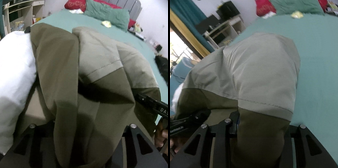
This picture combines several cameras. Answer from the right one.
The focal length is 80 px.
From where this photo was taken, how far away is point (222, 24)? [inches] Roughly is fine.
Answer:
41 in
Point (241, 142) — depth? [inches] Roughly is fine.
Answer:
2 in
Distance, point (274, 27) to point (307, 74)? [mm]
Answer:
410 mm
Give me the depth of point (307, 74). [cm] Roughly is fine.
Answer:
15 cm
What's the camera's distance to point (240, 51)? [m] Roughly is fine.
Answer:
0.10 m
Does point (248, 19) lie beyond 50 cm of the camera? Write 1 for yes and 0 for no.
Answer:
1
